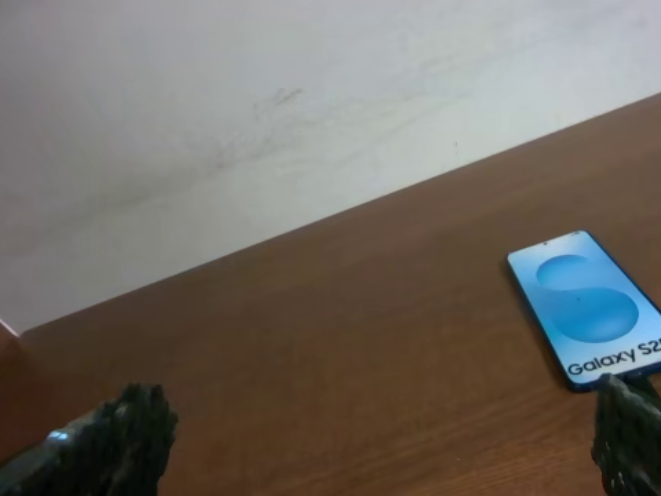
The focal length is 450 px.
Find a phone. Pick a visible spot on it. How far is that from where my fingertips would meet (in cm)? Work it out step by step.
Where the fingertips would meet: pixel (382, 407), depth ≈ 9.5 cm
Phone: pixel (610, 332), depth ≈ 29.6 cm
Ahead = object depth - fingertip depth = 29.6 - 9.5 = 20.1 cm
Right of the fingertips ≈ 15.0 cm
Down from the fingertips ≈ 2.2 cm
Distance = sqrt(ahead^2 + right^2 + down^2) = sqrt(20.1^2 + 15.0^2 + 2.2^2) = 25.2 cm
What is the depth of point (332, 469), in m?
0.292
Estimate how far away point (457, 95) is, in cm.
58.2
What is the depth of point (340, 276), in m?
0.493
